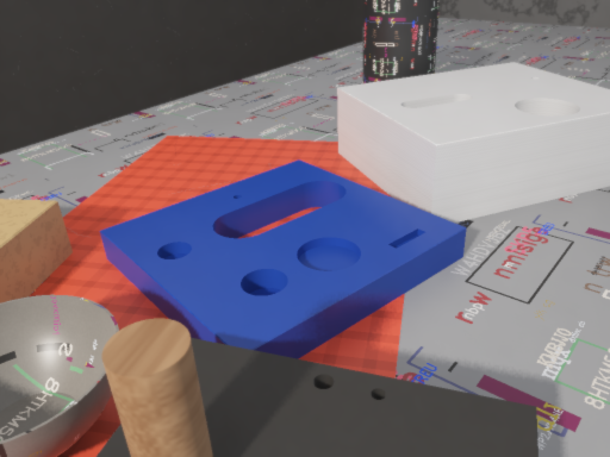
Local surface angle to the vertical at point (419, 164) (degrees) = 0
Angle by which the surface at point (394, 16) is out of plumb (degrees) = 0
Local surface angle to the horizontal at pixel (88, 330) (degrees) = 67
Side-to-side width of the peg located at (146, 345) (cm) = 2
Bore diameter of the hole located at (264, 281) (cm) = 2
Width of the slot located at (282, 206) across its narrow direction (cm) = 3
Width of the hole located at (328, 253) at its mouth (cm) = 3
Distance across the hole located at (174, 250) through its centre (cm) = 2
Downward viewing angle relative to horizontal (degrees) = 29
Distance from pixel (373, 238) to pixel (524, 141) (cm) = 12
